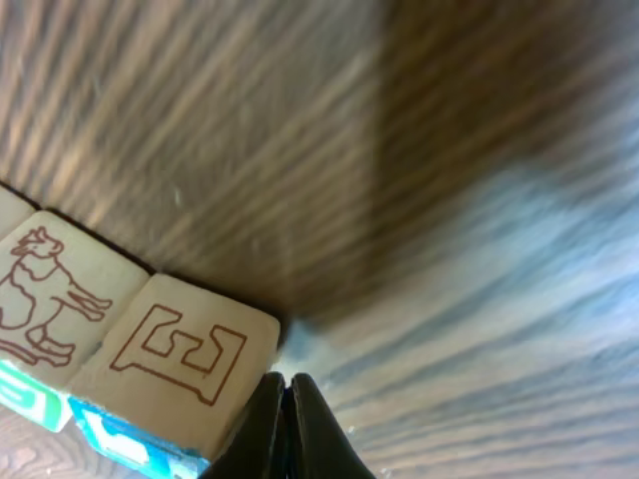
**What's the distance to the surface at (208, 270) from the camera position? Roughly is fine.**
9 centimeters

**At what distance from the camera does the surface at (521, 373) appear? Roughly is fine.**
8 centimeters

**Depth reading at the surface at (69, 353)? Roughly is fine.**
8 centimeters

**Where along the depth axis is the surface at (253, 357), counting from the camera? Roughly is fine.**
8 centimeters

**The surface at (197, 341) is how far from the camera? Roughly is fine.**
8 centimeters

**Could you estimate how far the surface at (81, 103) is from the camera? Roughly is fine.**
7 centimeters

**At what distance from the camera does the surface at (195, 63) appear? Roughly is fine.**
6 centimeters

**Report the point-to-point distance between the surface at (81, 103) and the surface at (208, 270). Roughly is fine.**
4 centimeters

